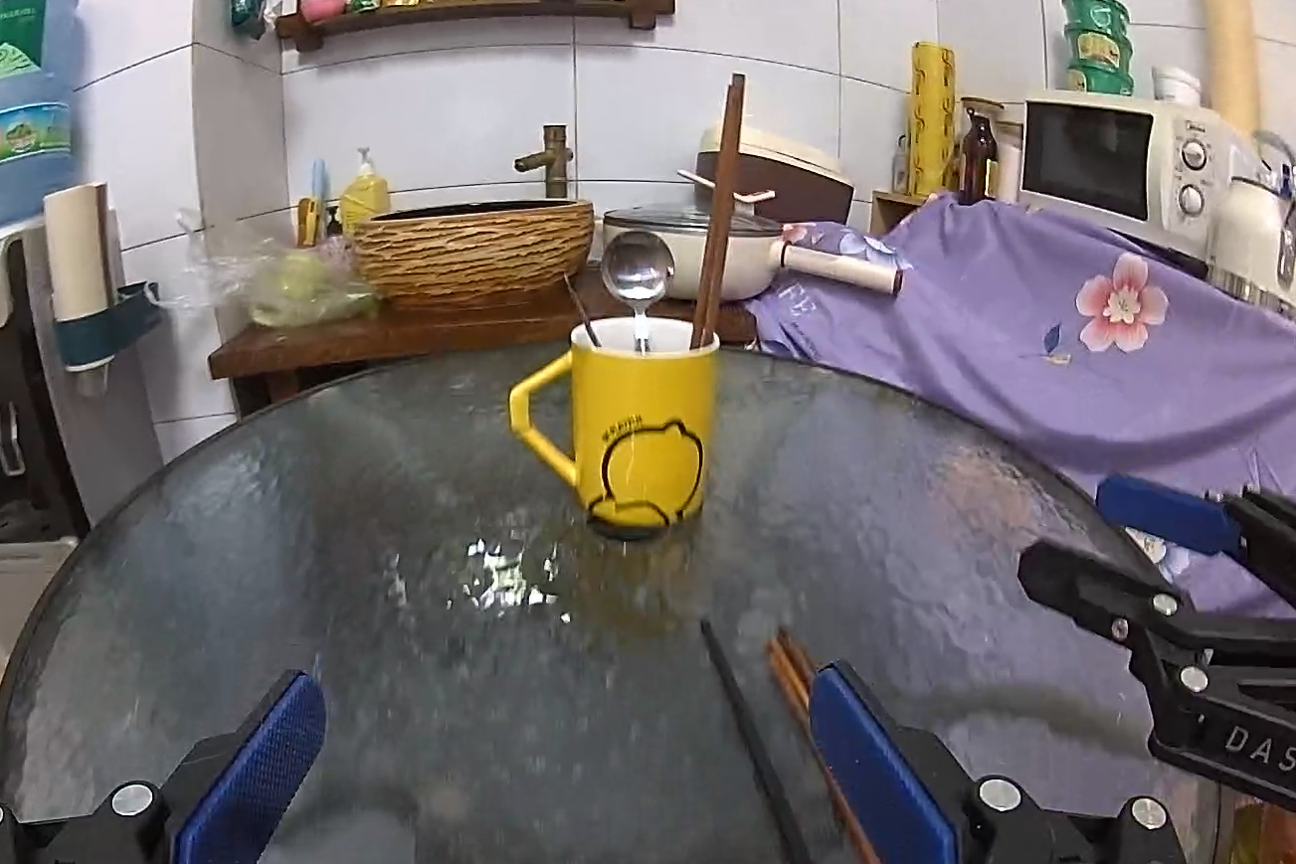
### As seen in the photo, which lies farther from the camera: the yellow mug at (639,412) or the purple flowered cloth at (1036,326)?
The purple flowered cloth

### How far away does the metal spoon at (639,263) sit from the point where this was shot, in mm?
361mm

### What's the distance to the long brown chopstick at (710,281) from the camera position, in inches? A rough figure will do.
13in

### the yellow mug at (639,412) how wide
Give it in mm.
119mm

